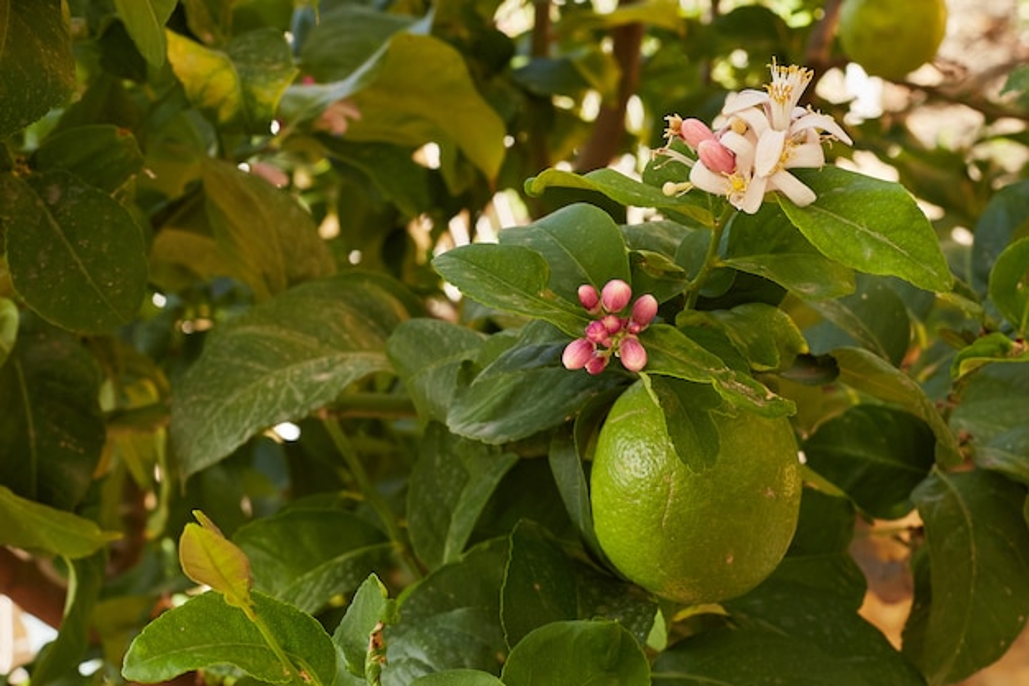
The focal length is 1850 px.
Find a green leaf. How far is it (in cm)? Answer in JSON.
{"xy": [281, 364], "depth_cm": 67.3}
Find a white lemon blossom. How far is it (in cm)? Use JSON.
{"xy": [758, 143], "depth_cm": 48.5}
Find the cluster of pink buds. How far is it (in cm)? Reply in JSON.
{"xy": [610, 328], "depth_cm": 49.5}
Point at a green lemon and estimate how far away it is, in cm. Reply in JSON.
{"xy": [691, 504], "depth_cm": 51.0}
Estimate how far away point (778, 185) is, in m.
0.482
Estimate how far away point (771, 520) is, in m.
0.518
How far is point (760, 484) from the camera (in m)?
0.513
